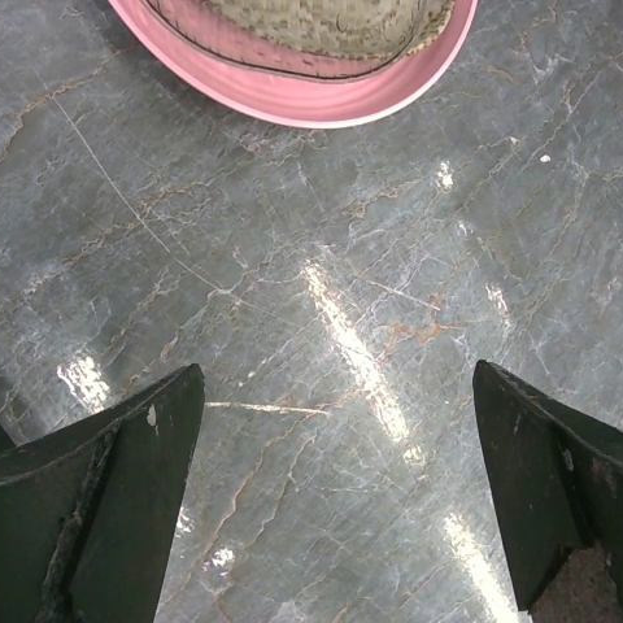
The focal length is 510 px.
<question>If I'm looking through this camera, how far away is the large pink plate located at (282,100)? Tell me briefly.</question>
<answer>Maybe 0.238 meters.</answer>
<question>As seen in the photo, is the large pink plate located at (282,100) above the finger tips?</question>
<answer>Yes.</answer>
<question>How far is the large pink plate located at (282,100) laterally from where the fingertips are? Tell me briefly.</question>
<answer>Should be 0.027 meters to the left.</answer>
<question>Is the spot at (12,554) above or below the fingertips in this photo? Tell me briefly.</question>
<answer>The spot at (12,554) appears below the fingertips in the photo.</answer>
